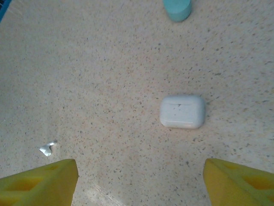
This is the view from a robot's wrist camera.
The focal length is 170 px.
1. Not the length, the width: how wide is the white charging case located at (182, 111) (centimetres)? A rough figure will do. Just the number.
6
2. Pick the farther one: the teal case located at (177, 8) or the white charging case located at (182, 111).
teal case
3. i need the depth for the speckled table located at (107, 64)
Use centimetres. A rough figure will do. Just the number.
32
